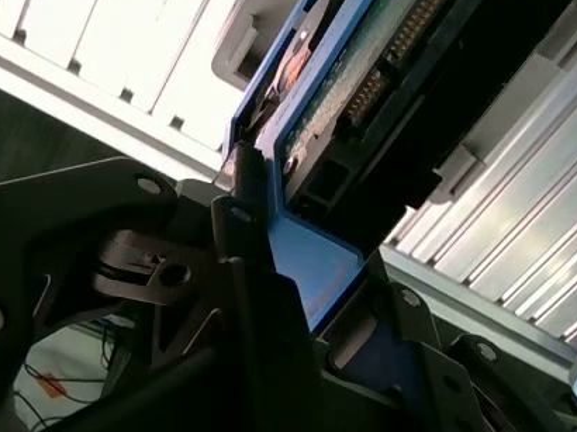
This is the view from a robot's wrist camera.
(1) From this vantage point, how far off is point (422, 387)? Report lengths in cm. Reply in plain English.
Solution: Depth: 9.3 cm.
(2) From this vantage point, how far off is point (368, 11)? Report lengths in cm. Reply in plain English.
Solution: Depth: 14.3 cm.
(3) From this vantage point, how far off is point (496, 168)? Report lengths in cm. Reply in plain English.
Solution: Depth: 43.3 cm.
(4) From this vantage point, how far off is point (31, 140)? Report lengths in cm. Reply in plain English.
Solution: Depth: 121.7 cm.
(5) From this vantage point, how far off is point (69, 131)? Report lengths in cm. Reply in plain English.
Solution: Depth: 121.4 cm.
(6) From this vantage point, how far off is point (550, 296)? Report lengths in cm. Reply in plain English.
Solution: Depth: 49.4 cm.
